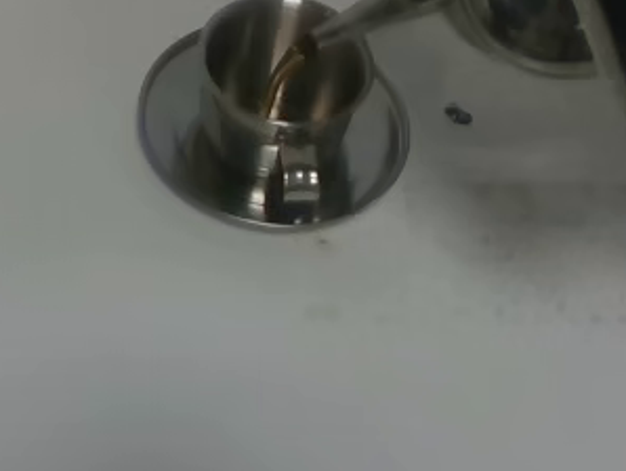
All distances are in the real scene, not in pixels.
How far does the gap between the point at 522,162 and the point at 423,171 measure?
37 mm

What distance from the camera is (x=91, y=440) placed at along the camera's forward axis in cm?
37.3

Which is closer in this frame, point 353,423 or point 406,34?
point 353,423

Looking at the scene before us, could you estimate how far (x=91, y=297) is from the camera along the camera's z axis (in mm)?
402

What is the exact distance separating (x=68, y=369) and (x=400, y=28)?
0.631ft

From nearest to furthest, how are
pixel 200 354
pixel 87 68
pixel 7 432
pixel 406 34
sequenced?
pixel 7 432 < pixel 200 354 < pixel 87 68 < pixel 406 34

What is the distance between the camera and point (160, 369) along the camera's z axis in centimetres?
39.1

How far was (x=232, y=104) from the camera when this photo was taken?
15.93 inches

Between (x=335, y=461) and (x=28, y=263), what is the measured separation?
0.386ft

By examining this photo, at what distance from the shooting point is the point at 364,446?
385 millimetres

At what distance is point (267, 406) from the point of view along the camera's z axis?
1.275 ft

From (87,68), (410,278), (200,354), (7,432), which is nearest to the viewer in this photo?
(7,432)

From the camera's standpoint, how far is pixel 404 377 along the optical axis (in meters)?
0.402

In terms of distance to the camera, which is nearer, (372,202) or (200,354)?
(200,354)

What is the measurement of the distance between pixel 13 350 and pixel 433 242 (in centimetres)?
14.5

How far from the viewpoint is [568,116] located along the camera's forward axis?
0.479 metres

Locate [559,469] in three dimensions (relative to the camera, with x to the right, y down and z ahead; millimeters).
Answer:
(75, 72, 391)

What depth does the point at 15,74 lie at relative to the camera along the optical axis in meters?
0.453

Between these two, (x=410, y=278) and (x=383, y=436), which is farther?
(x=410, y=278)

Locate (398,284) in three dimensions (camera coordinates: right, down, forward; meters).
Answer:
(0.028, 0.016, 0.423)

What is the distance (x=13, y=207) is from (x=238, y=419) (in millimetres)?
106

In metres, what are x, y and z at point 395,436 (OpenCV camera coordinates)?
(0.026, 0.061, 0.389)

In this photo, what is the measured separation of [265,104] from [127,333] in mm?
95
